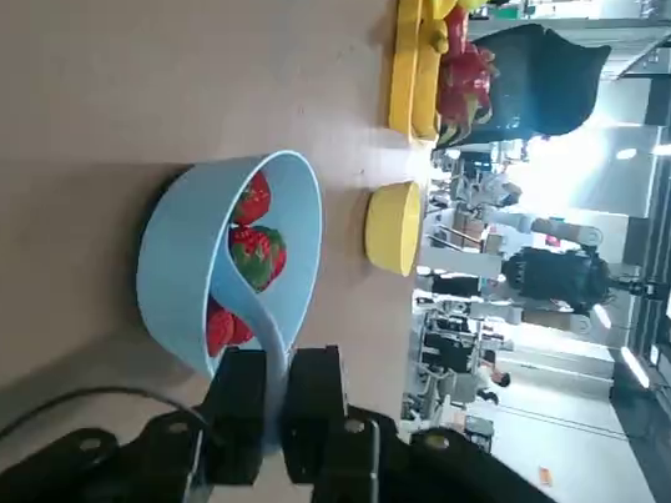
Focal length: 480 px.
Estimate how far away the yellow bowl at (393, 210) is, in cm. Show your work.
Real size ≈ 10.1 cm
Edges: (389, 270), (395, 184)
Size in the image = √((395 - 389)² + (270 - 184)²) = 86 px
Distance = focal length × real size / size in the image = 480 × 10.1 / 86 = 56.4 cm
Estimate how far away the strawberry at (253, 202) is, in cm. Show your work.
Real size ≈ 2.7 cm
Edges: (242, 225), (266, 180)
Size in the image = √((266 - 242)² + (225 - 180)²) = 51 px
Distance = focal length × real size / size in the image = 480 × 2.7 / 51 = 25.4 cm
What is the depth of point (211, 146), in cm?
25.9
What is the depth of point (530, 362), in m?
6.59
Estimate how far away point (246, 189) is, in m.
0.24
